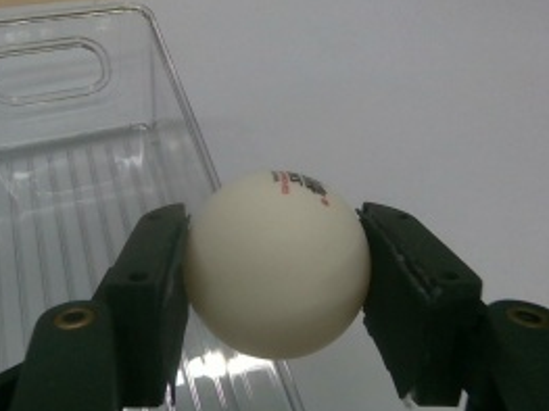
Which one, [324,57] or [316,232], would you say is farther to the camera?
[324,57]

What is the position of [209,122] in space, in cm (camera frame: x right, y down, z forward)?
(-3.7, -4.7, 25.5)

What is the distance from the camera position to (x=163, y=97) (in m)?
0.259

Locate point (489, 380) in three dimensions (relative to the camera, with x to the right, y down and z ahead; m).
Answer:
(0.030, 0.025, 0.067)

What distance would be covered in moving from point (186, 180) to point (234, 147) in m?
0.035

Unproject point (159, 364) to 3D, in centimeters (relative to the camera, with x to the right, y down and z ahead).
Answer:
(-1.9, 2.6, 7.2)

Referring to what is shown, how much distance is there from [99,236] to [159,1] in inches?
7.17

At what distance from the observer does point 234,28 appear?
30.1cm

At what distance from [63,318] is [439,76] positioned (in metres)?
0.302

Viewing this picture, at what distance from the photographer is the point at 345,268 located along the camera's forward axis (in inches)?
2.94

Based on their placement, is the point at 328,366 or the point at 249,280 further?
the point at 328,366

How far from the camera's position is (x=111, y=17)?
0.613 feet

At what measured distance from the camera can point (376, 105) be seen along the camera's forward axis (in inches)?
11.27

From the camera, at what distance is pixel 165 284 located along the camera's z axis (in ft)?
0.249

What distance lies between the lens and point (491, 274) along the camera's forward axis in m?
0.237

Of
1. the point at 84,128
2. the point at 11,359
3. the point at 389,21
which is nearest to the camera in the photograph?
the point at 11,359

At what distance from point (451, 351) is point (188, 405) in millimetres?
133

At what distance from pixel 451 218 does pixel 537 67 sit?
16.0 cm

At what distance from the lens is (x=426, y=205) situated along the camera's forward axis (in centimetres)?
25.2

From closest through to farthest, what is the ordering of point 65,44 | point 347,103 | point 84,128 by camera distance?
point 65,44
point 84,128
point 347,103

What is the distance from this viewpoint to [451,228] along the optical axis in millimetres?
247

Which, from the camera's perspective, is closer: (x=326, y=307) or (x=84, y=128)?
(x=326, y=307)

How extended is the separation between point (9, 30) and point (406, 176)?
0.208 metres
